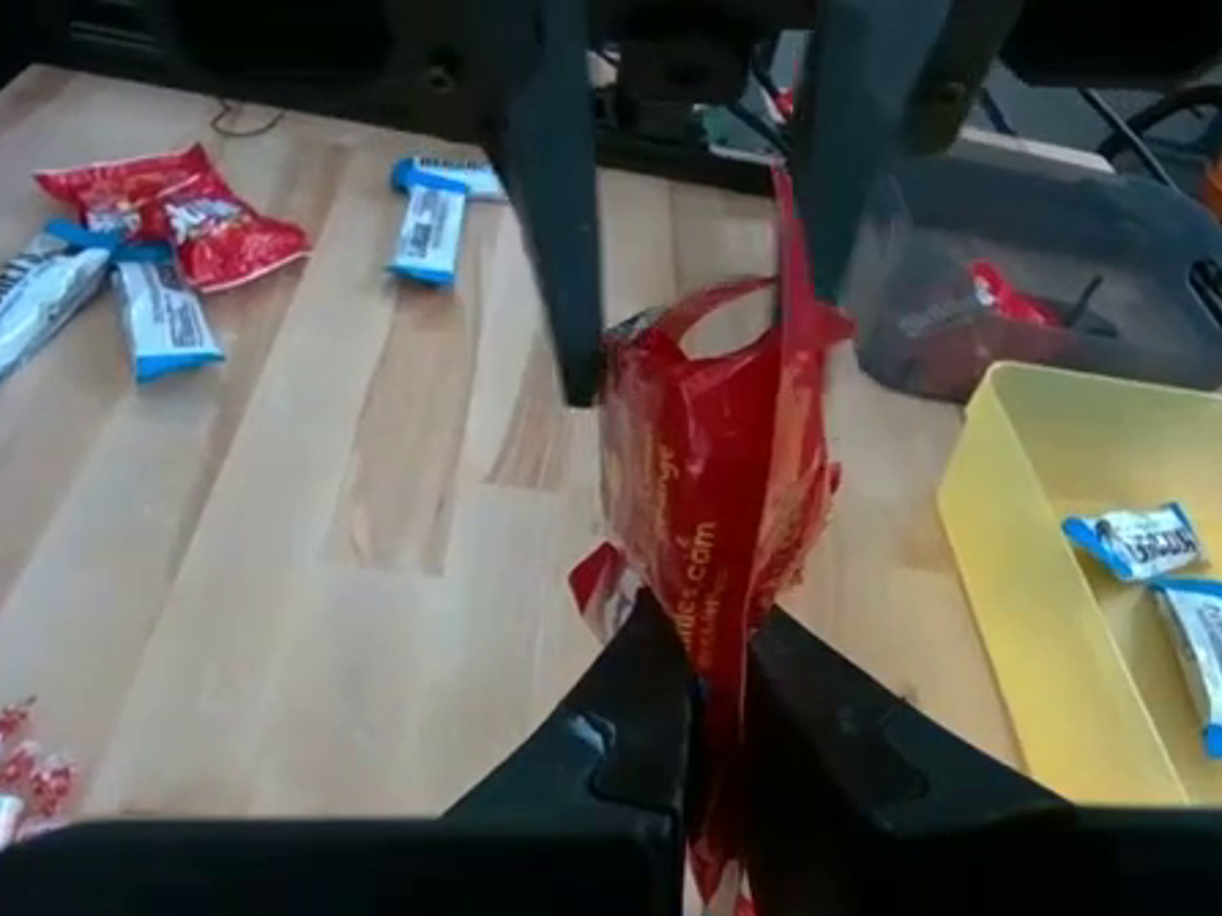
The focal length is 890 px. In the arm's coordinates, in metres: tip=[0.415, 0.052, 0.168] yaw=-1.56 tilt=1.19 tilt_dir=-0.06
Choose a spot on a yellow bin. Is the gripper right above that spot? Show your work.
Yellow bin: at (1051, 630)
Where the gripper would land: (721, 639)
Gap right in the image ~ 0.157 m
Gap up in the image ~ 0.123 m
Image right, in the arm's axes = (cos(yaw), sin(yaw)) = (cos(-1.56), sin(-1.56)) = (0.011, -1.000)
Image up, in the arm's axes = (-sin(yaw), cos(yaw)) = (1.000, 0.011)
Move = gap right * image right + gap up * image up = 0.157 * (0.011, -1.000) + 0.123 * (1.000, 0.011) = (0.125, -0.156) m
Goal = tip + move = (0.415, 0.052) + (0.125, -0.156) = (0.540, -0.104) m
Length of the move = sqrt(0.125**2 + (-0.156)**2) = 0.200 m
Lined up (within 0.02 m)? 0.200 >= 0.02, so no
